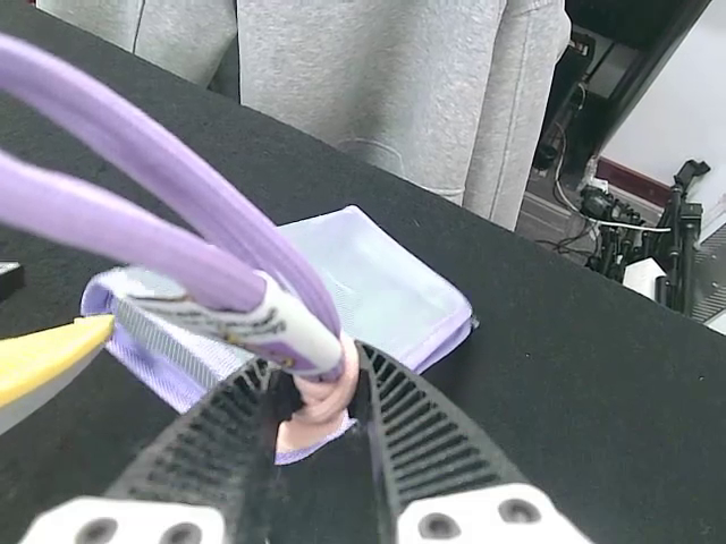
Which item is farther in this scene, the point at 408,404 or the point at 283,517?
the point at 283,517

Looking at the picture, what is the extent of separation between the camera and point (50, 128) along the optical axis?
0.382 metres

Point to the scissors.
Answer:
[149, 227]

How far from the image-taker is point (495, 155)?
0.609 m

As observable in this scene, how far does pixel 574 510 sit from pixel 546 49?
1.464 feet

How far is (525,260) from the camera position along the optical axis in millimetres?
387

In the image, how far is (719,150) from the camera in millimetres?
1466

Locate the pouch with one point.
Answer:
[380,285]

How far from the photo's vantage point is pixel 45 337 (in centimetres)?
17.9

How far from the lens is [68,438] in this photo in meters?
0.274

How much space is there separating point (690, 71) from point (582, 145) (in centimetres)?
33.5

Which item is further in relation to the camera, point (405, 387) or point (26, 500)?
point (26, 500)

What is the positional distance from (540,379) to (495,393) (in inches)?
1.35

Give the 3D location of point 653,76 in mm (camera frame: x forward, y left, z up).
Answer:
(1420, -817, 524)

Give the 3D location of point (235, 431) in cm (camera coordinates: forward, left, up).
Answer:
(9.8, 2.3, -3.1)

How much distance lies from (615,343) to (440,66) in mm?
325

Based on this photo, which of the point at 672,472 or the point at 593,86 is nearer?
the point at 672,472

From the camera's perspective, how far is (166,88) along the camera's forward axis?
1.353 feet

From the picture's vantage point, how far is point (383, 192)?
400 millimetres
